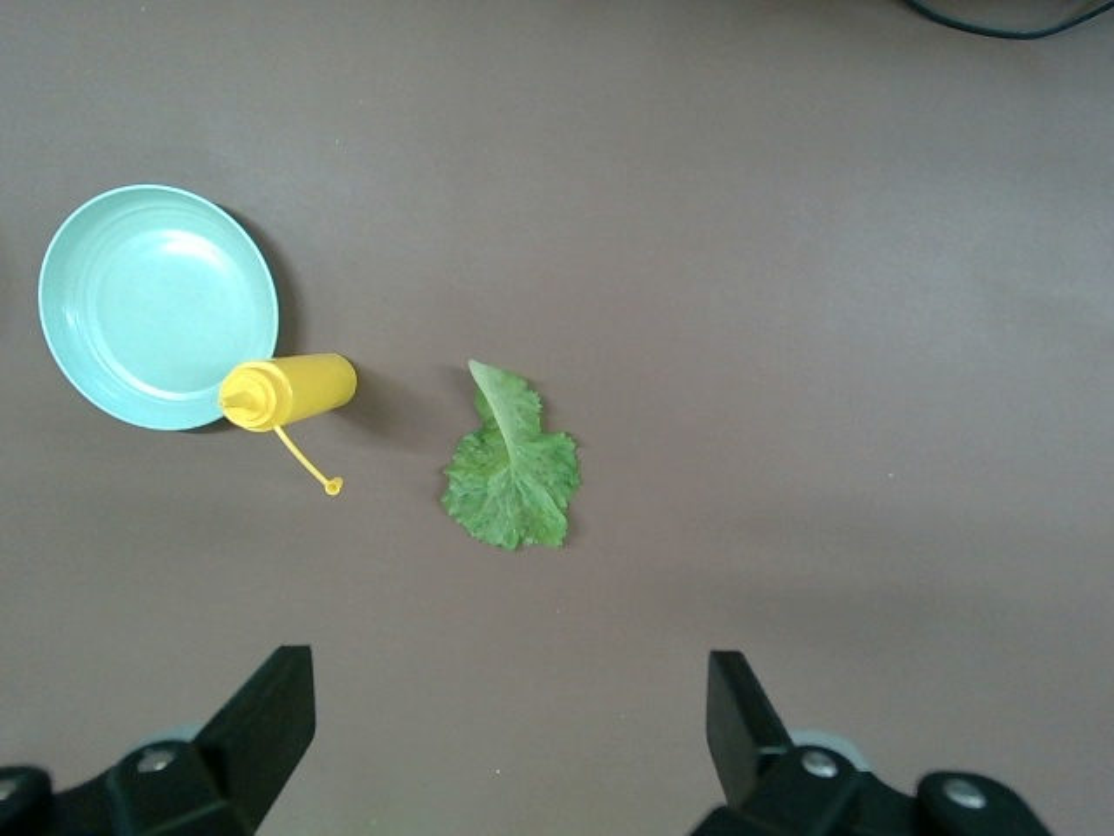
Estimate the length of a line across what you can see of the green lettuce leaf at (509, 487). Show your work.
Physical size: about 14.0 cm
Edge pixels: (496, 544), (532, 390)
Apparent size = sqrt((532 - 496)^2 + (544 - 390)^2) = 158 px
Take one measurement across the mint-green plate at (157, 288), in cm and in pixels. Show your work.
Physical size: about 19.5 cm
Edge pixels: (80, 390), (229, 217)
Apparent size = sqrt((229 - 80)^2 + (390 - 217)^2) = 228 px
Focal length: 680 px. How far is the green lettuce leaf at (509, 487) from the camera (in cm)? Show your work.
Depth = focal length * physical size / apparent size = 680 * 14.0 / 158 = 60.3 cm
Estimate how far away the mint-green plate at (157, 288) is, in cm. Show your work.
Depth = focal length * physical size / apparent size = 680 * 19.5 / 228 = 58.2 cm
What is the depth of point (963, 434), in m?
0.57
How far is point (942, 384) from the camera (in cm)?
56.6
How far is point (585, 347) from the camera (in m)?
0.57
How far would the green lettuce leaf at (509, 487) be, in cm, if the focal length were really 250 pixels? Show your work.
Depth = focal length * physical size / apparent size = 250 * 14.0 / 158 = 22.2 cm
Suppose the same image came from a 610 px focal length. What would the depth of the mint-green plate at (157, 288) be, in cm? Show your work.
Depth = focal length * physical size / apparent size = 610 * 19.5 / 228 = 52.2 cm
